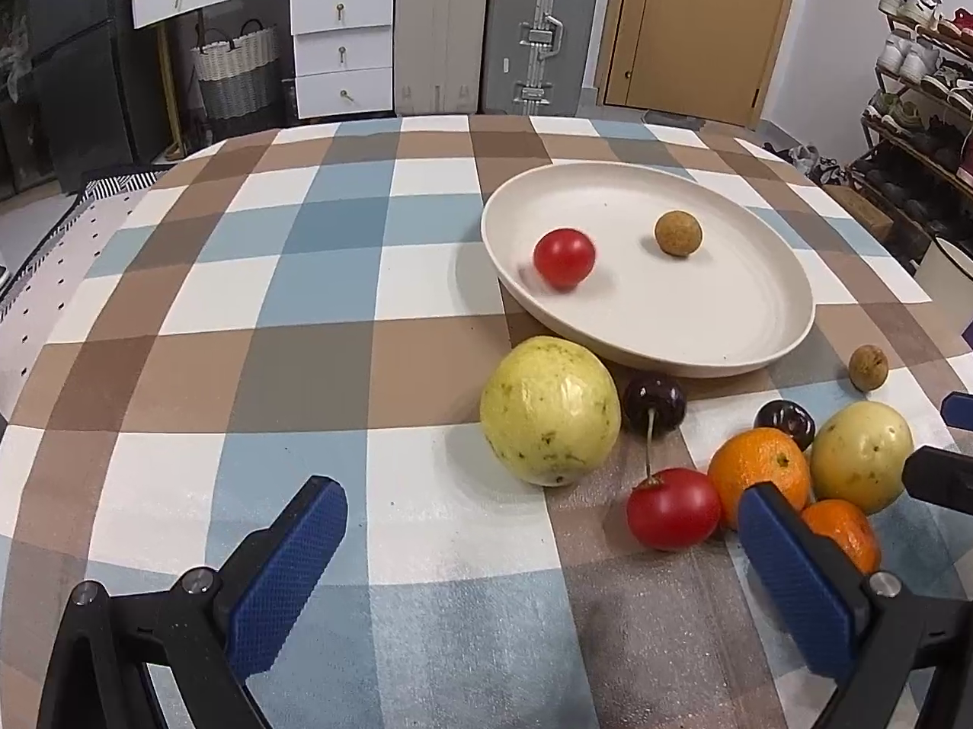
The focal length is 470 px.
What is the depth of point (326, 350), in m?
0.20
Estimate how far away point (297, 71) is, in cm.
122.0
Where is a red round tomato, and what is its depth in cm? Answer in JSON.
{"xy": [563, 254], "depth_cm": 22.7}
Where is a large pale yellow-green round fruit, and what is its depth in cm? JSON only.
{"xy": [551, 409], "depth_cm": 14.3}
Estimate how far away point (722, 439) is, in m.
0.20
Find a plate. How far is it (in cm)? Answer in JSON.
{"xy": [728, 310], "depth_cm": 25.6}
